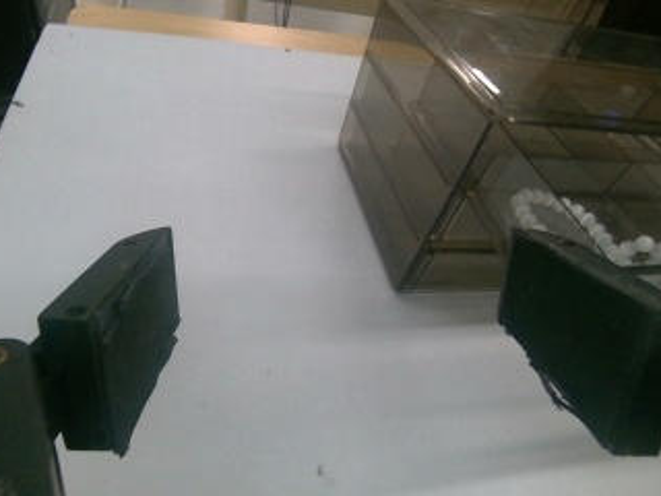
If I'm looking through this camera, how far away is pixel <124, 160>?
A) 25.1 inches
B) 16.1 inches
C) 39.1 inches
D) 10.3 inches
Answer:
D)
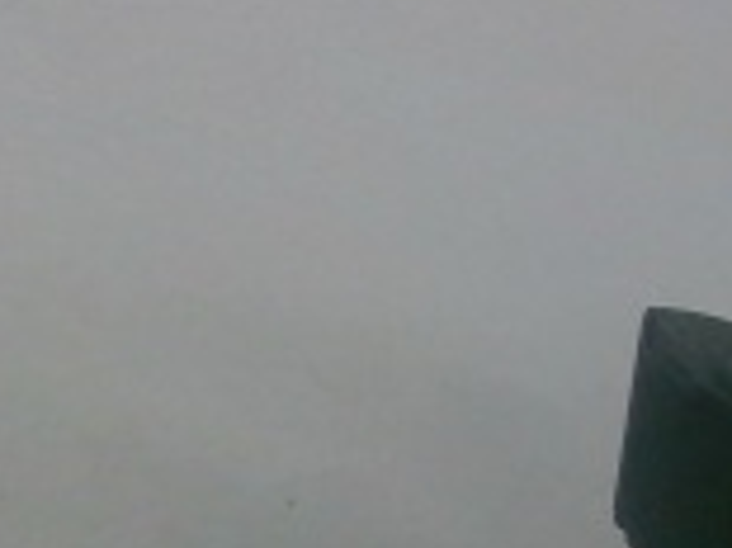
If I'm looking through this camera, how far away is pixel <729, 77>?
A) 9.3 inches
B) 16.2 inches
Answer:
A)
